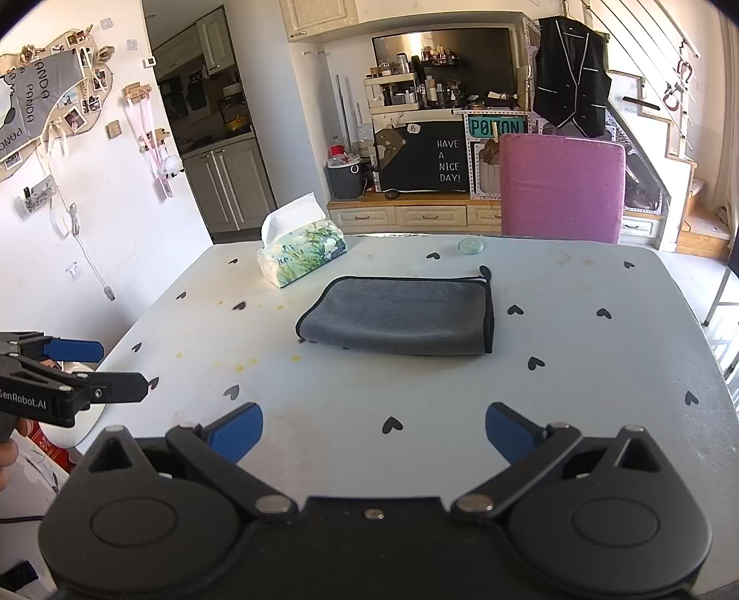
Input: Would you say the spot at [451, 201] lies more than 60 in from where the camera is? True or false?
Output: True
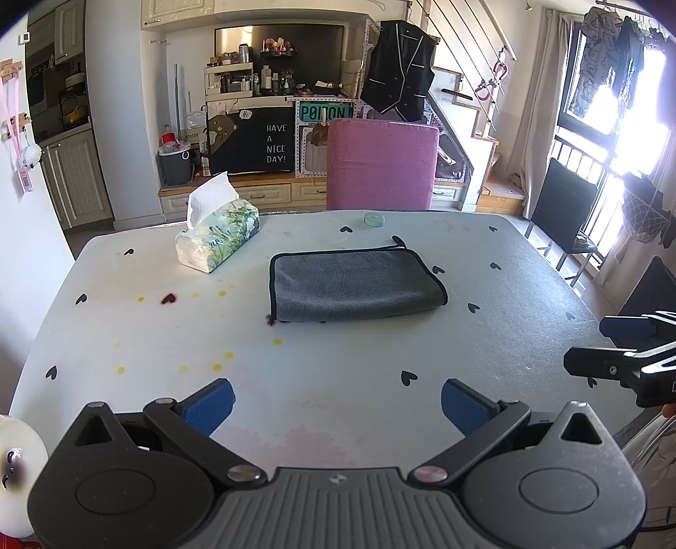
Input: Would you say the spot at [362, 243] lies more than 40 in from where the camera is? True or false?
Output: False
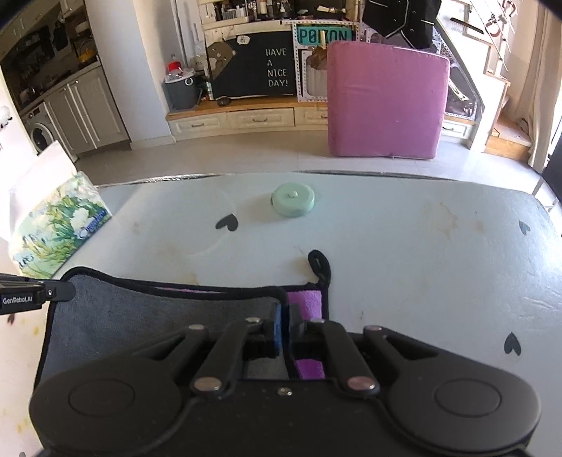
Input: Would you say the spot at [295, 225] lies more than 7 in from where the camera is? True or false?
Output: True
